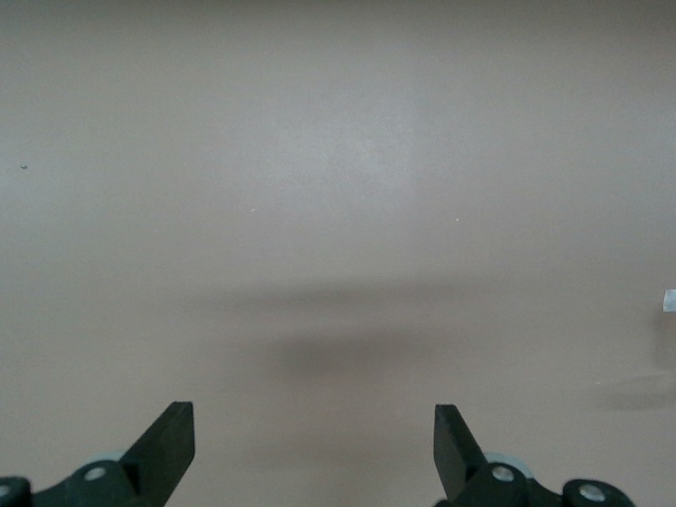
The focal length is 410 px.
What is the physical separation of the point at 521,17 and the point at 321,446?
0.637m

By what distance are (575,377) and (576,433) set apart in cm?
8.4

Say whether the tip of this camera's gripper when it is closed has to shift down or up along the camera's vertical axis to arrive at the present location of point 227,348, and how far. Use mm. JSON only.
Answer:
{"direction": "down", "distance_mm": 63}

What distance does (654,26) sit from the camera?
51.7 cm

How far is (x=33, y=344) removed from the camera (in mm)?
572

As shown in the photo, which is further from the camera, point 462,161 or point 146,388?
point 146,388

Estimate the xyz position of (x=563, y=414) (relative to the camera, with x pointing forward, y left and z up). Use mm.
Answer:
(579, -317, -223)

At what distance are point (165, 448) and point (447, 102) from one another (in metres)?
0.518

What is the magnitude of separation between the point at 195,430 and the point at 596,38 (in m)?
0.755

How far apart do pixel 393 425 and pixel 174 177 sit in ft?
1.498

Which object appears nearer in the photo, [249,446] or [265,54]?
[265,54]

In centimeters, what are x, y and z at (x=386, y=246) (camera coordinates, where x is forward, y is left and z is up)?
(55.3, -6.0, 1.5)

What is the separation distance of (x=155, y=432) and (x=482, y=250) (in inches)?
19.61

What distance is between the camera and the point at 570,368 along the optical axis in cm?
57.1

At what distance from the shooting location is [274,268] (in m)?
0.557

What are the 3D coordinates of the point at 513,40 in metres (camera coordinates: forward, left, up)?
(0.521, -0.221, 0.279)

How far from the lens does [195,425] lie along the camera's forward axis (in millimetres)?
584

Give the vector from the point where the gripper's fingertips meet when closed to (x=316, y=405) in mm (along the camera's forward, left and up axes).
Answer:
(415, 25, -146)

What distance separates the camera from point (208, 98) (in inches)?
20.93

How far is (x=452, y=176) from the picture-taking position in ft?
1.776

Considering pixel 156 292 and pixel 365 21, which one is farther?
pixel 156 292

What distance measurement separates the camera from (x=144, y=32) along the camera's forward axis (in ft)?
1.714

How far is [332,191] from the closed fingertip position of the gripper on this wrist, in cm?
40.9

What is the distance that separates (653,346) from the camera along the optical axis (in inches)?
22.30

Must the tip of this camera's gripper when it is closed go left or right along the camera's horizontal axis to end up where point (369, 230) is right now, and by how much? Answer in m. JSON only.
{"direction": "right", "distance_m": 0.048}
